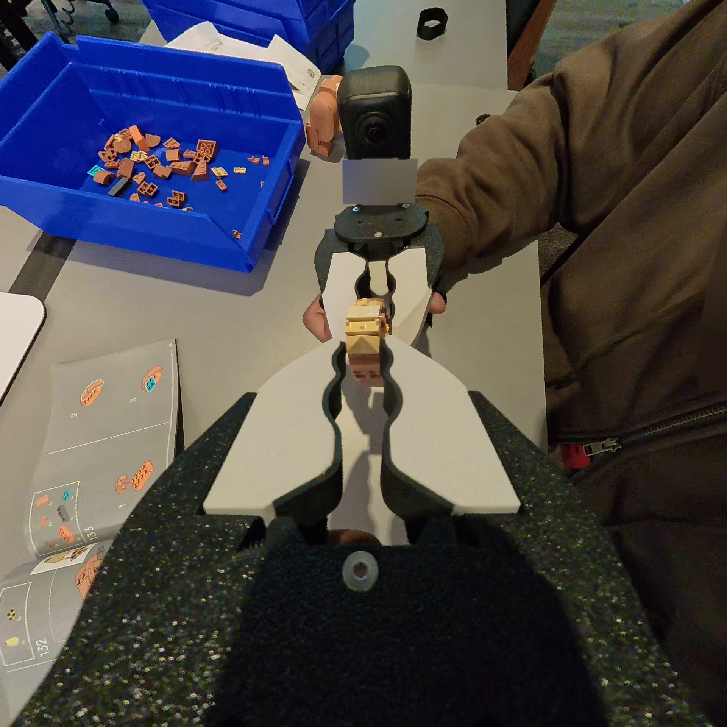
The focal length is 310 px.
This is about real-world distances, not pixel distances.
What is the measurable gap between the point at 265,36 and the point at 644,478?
28.92 inches

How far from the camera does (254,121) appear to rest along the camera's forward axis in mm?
382

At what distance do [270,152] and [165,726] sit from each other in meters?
0.51

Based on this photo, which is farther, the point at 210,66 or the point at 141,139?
the point at 141,139

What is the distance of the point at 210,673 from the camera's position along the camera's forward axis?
0.131 ft

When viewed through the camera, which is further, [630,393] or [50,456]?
[50,456]

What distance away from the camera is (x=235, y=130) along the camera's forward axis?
1.305 ft

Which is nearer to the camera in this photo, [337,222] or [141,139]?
[337,222]

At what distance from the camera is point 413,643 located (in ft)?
0.14

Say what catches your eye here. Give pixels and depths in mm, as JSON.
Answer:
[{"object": "open instruction booklet", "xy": [110, 432], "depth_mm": 294}, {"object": "grey table", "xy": [236, 314], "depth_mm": 347}, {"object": "partly built brown model", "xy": [325, 118], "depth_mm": 374}, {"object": "blue bin", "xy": [157, 228], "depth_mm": 303}]

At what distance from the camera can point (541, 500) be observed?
0.06 meters

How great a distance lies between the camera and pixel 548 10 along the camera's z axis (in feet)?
3.60

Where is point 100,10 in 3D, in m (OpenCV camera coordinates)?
(-1.679, -2.248, 1.944)

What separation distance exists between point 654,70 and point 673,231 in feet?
0.48

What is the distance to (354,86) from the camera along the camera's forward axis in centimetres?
17.7

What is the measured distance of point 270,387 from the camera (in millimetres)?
97

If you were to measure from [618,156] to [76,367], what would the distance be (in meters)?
0.58

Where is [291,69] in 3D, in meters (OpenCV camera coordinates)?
(-0.106, -0.434, 0.451)
